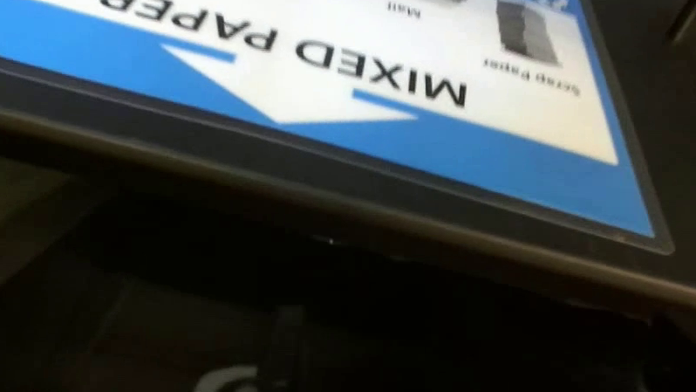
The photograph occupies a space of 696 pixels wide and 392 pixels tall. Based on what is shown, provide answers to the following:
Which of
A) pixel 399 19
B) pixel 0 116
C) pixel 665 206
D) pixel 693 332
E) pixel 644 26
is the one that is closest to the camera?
pixel 693 332

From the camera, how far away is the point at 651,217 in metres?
0.239

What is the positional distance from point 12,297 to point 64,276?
9.2 centimetres

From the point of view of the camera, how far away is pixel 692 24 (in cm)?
39.2

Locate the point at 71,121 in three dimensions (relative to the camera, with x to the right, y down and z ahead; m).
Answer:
(-0.086, -0.023, 0.203)

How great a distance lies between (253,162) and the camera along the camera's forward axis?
0.209m

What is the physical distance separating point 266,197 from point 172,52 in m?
0.071

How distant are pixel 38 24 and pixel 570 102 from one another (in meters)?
0.215

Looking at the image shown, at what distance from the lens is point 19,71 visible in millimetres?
213

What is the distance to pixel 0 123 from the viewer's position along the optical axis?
201 millimetres

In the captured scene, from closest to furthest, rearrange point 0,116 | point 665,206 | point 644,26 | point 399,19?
1. point 0,116
2. point 665,206
3. point 399,19
4. point 644,26

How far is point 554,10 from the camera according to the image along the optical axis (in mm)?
359

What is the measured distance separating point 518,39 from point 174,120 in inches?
7.20

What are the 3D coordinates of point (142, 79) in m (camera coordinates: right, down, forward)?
(-0.070, -0.040, 0.224)

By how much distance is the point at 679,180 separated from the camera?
0.862ft

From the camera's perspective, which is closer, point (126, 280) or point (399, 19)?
point (399, 19)

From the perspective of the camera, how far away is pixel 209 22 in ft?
0.853

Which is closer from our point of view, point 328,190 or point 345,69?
point 328,190

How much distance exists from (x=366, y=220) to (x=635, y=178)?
11.9 centimetres

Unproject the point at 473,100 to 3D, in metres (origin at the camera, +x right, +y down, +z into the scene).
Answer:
(0.052, -0.039, 0.265)

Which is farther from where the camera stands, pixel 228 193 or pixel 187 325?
pixel 187 325

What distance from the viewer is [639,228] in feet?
0.765

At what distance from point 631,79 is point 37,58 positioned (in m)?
0.264
